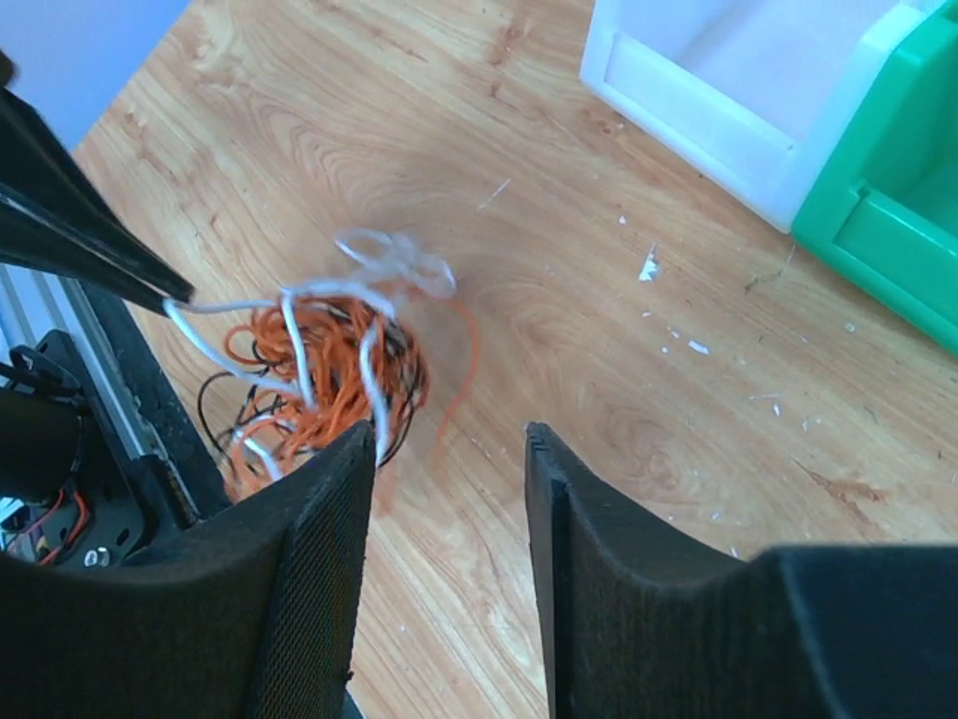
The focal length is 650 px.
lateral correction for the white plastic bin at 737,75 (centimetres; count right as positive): +12.1
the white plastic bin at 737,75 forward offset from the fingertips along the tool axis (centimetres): 19.9
